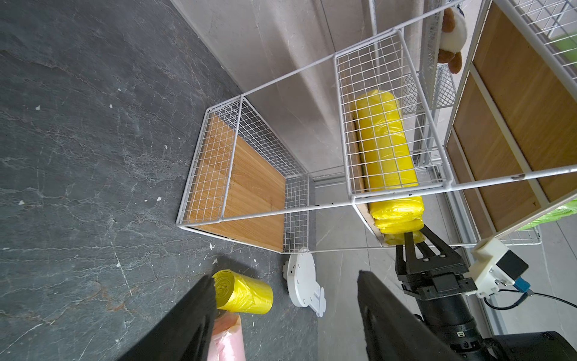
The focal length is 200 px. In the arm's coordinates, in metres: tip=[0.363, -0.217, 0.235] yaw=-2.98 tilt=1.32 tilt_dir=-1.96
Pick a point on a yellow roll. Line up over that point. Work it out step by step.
Yellow roll: at (243, 294)
Going straight down, the gripper lands at: (66, 290)
Error right in the picture ~ 0.188 m
Error up in the picture ~ -0.004 m
Picture right, in the arm's axes = (cos(yaw), sin(yaw)) = (cos(-2.98), sin(-2.98)) = (-0.987, -0.161)
Picture up, in the arm's axes = (-sin(yaw), cos(yaw)) = (0.161, -0.987)
Move = error right * picture right + error up * picture up = 0.188 * (-0.987, -0.161) + (-0.004) * (0.161, -0.987) = (-0.186, -0.026) m
New position = tip + move = (0.363, -0.217) + (-0.186, -0.026) = (0.177, -0.243) m
Length of the move = sqrt((-0.186)**2 + (-0.026)**2) = 0.188 m
Already lined up (within 0.02 m)? 0.188 >= 0.02, so no
